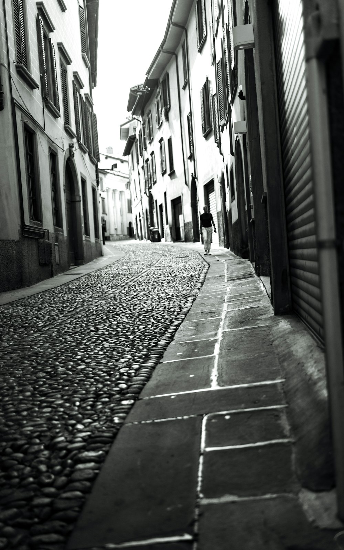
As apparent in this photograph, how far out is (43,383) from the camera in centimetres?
304

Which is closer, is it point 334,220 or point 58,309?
point 334,220

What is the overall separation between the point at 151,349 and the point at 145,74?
977 inches

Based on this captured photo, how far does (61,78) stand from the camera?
1409cm

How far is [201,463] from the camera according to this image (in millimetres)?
1866

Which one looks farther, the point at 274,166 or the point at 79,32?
the point at 79,32

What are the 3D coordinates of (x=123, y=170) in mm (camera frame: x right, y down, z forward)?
(-5751, -12375, 62938)

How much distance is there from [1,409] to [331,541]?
5.94 ft

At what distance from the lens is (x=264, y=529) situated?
4.67 feet

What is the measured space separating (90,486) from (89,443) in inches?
14.1

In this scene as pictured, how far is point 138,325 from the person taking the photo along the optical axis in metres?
4.61

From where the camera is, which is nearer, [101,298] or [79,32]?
[101,298]

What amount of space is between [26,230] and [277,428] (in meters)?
8.19

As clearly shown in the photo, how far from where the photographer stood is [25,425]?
2396 millimetres

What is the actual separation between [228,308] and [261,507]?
3.51 meters

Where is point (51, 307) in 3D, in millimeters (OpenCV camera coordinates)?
(-1432, 381, 6309)

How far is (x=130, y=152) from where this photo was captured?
45.0 m

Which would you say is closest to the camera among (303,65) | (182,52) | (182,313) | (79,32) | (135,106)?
(303,65)

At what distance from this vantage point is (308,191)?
2.98m

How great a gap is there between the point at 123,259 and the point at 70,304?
9.14 meters

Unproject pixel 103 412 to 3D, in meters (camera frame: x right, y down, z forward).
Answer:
(-0.32, 0.65, 2.50)

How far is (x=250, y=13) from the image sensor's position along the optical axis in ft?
21.0

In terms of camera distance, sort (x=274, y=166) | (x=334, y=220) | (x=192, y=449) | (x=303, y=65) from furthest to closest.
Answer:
(x=274, y=166) > (x=303, y=65) > (x=192, y=449) > (x=334, y=220)
